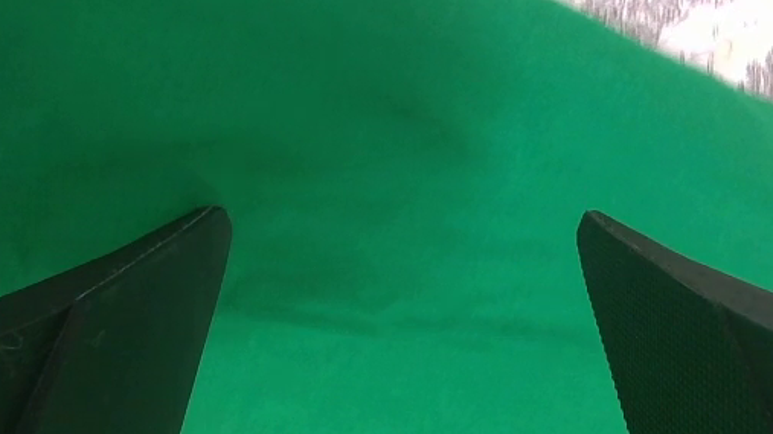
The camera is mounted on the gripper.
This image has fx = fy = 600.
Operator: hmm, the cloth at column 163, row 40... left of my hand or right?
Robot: left
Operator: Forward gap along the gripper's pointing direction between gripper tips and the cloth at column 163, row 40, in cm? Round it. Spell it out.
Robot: two centimetres
